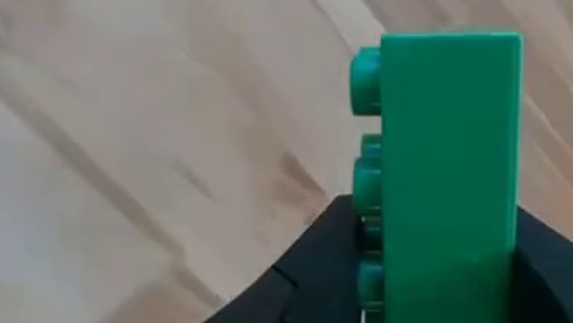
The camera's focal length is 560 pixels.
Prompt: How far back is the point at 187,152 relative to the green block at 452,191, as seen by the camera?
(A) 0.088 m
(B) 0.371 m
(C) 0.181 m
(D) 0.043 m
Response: A

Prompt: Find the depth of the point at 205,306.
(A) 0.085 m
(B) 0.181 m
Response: B

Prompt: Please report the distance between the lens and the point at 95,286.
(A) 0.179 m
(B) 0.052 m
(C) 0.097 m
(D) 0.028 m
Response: A

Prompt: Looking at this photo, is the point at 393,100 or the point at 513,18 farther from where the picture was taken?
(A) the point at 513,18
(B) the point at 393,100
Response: A

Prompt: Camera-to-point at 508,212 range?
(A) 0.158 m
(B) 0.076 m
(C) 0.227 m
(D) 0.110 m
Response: B

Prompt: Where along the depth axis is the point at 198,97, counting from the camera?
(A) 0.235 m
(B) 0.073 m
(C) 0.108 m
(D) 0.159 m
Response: D

